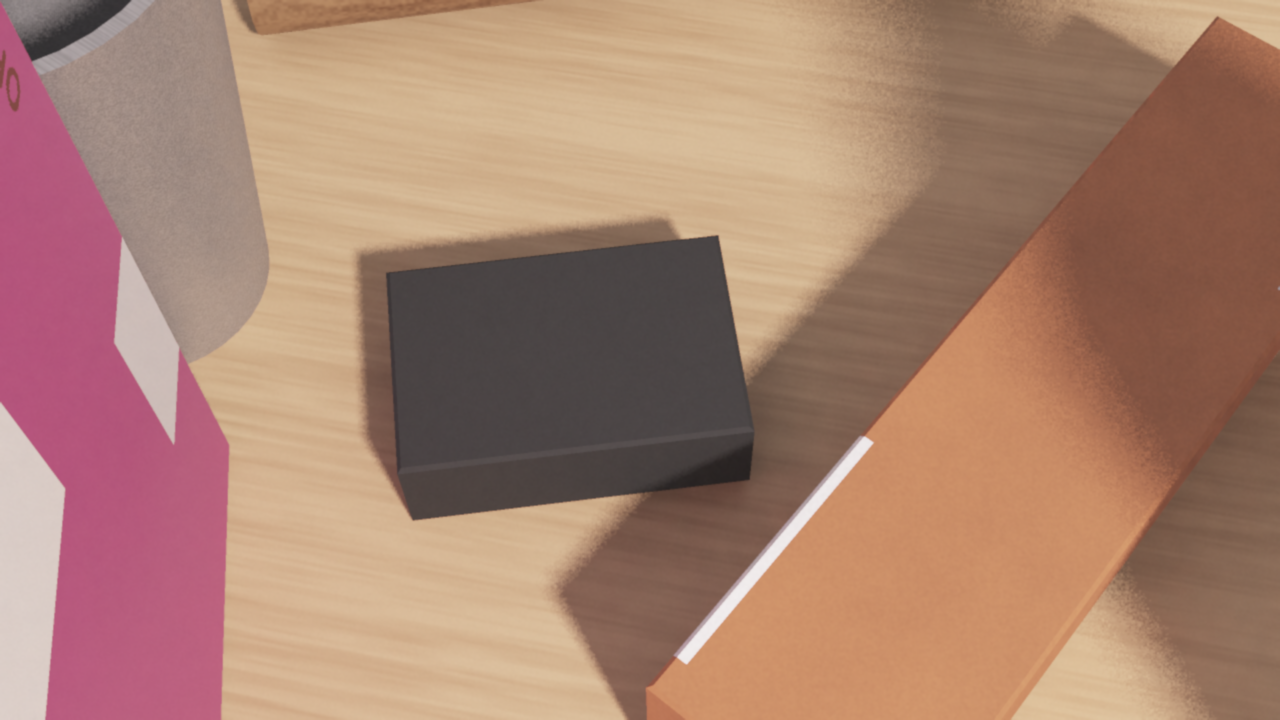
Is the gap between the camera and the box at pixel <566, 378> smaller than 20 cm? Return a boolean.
false
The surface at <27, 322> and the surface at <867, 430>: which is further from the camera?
the surface at <867, 430>
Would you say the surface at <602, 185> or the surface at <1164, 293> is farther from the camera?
the surface at <602, 185>
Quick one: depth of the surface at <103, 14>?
30.0 cm
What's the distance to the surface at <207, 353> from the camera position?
32.0 cm
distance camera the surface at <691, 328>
29.7 cm
